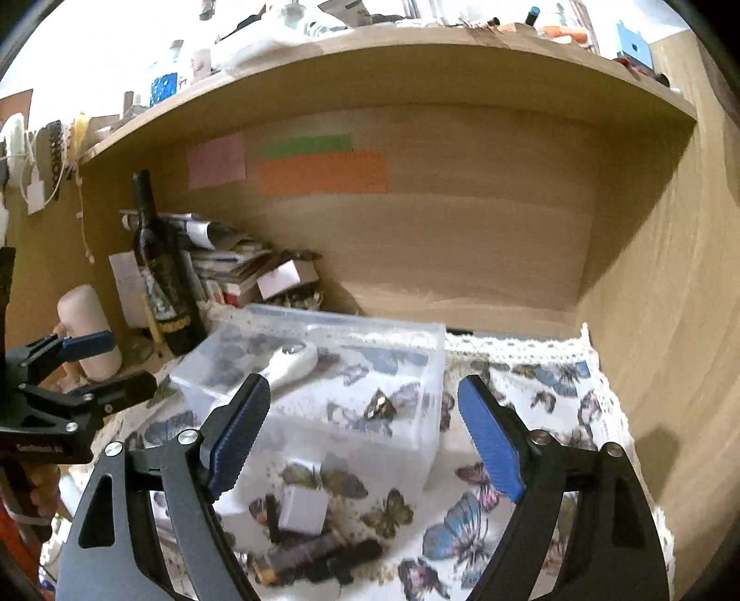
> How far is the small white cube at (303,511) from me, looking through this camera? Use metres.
0.162 m.
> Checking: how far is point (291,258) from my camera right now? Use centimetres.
40.6 cm.
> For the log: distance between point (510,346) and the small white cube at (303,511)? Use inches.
12.7 in.
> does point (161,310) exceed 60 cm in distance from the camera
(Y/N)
N.
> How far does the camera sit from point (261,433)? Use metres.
0.228 m.
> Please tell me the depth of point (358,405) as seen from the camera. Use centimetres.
29.9 cm.
